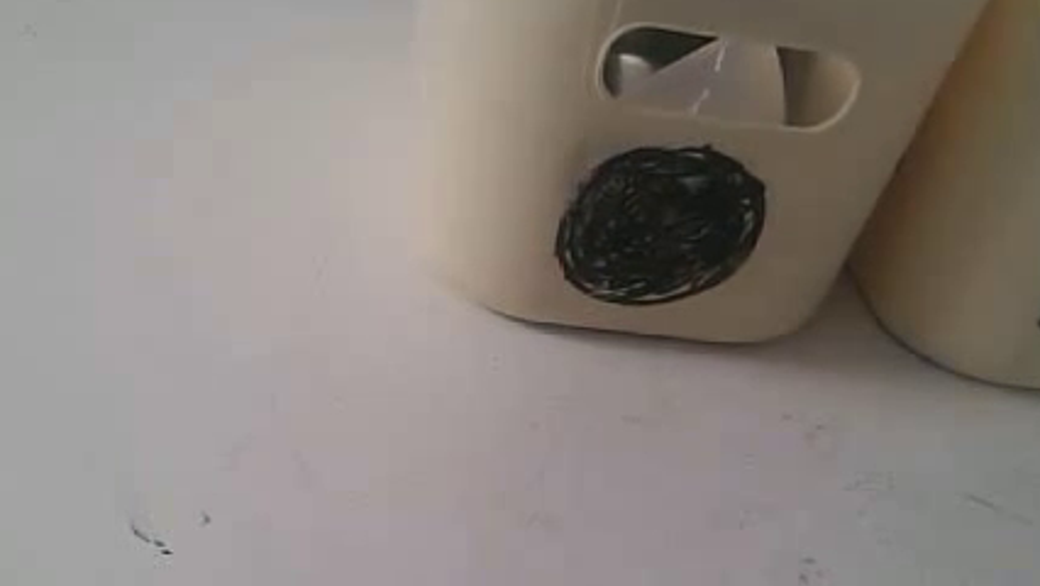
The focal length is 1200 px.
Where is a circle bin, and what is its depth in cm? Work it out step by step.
Pixel: (596, 208)
Edges: (426, 103), (926, 103)
Size in pixels = 926 - 426 = 500 px
True size ≈ 15.5 cm
Distance from the camera = focal length · true size / size in pixels = 1200 · 15.5 / 500 = 37.2 cm
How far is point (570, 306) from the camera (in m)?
0.41
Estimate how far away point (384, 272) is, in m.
0.44
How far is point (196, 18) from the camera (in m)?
0.59
